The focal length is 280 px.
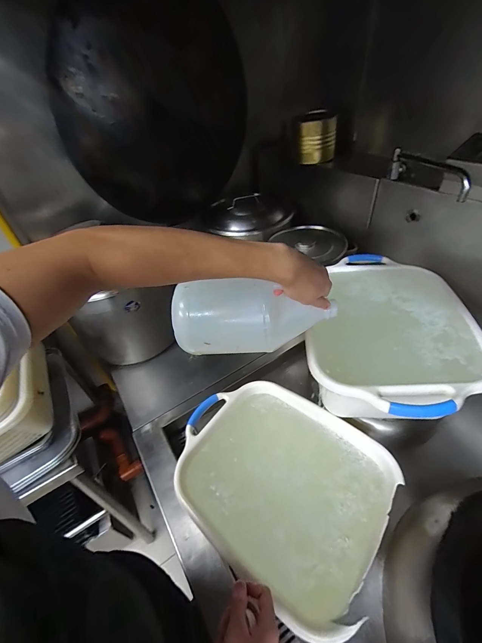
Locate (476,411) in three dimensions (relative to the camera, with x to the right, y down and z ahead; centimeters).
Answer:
(66.3, 25.2, 79.4)

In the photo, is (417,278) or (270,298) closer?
(270,298)

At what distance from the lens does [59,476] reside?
70.4cm

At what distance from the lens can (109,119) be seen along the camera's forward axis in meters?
0.75

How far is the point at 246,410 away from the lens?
705 mm

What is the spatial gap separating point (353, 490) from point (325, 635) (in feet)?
0.71

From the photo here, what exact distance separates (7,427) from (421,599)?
840 mm

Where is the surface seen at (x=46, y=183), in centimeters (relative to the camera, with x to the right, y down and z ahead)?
(-79.4, -56.2, 115.0)

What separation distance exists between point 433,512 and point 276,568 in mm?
340

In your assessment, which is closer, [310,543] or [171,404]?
[310,543]

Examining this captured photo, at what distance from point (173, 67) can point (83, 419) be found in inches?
57.16

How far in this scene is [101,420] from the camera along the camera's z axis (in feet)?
4.70

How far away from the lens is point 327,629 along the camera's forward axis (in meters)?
0.41

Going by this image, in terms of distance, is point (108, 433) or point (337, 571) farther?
point (108, 433)

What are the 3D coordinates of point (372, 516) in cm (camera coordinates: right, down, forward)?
(24.3, 36.1, 52.3)

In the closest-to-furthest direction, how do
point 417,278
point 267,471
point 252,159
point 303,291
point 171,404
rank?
point 303,291, point 267,471, point 417,278, point 171,404, point 252,159

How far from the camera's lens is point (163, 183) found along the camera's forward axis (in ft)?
3.38

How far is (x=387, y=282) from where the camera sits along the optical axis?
71.1 cm

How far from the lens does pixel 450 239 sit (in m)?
0.79

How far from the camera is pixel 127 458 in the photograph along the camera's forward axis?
127.1cm

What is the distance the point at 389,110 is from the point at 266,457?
121.1cm

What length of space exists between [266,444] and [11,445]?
57.0 centimetres

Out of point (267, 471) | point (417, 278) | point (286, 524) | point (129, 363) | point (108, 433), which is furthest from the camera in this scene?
point (108, 433)
